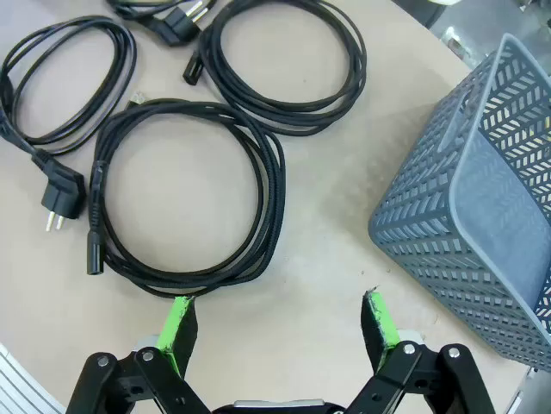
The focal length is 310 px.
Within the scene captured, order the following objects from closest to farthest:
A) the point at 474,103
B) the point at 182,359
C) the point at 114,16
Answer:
the point at 182,359
the point at 474,103
the point at 114,16

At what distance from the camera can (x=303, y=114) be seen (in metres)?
0.270

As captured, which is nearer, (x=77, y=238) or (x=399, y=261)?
(x=77, y=238)

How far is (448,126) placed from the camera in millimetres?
206

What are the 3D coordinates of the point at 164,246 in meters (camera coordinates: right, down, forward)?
(-0.090, 0.027, 0.240)

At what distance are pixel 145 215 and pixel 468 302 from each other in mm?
277

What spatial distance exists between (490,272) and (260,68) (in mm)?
257

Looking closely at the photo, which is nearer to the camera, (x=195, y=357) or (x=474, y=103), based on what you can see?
(x=474, y=103)

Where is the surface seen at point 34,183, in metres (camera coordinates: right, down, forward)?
(-0.223, -0.028, 0.225)

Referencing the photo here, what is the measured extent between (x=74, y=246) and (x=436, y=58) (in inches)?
17.51

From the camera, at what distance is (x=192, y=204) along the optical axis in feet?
0.815

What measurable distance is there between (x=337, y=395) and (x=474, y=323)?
0.152 meters

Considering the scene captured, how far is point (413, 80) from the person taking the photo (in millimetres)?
309

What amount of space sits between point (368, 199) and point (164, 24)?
0.830 ft

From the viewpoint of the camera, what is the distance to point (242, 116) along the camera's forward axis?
24.6 cm

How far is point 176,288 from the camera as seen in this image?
230 millimetres

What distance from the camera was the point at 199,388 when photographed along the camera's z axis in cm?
22.6

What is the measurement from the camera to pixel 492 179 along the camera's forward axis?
1.003ft

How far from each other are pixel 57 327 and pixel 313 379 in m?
0.230

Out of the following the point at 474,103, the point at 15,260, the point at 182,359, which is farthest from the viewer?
the point at 15,260

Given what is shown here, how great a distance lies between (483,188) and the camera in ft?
0.987

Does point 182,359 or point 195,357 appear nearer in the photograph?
point 182,359

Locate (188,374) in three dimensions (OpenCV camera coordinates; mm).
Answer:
(-73, 133, 227)
